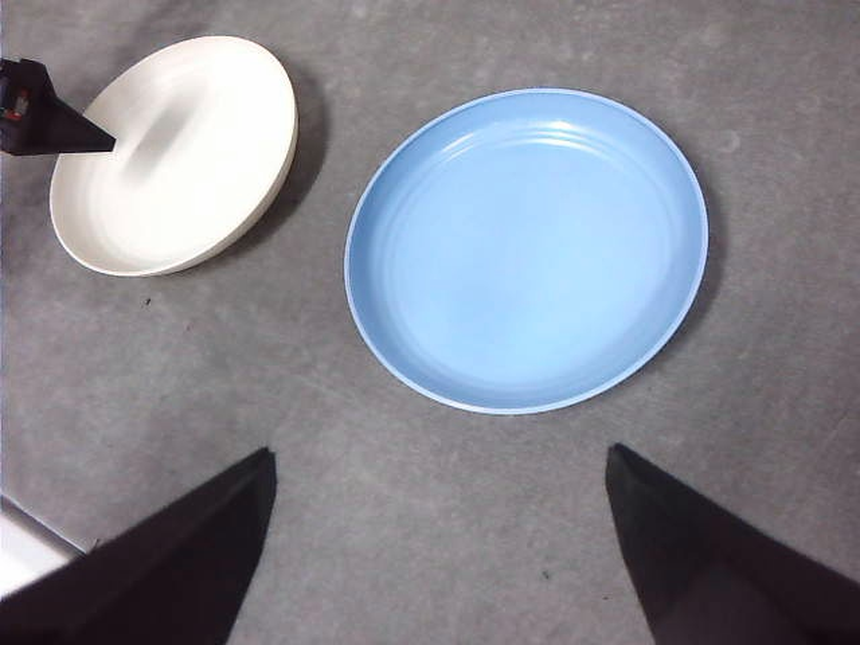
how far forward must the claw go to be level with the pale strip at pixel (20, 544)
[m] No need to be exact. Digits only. 0.20
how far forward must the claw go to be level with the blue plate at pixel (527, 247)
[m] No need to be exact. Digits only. 0.24
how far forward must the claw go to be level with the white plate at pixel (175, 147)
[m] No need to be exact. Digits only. 0.37
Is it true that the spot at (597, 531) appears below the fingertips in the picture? yes
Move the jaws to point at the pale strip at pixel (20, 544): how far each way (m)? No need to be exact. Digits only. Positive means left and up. (0.26, -0.19)
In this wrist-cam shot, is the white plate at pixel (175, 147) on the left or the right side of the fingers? left
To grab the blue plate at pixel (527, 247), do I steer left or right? right
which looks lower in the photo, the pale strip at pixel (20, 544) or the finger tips the pale strip at pixel (20, 544)
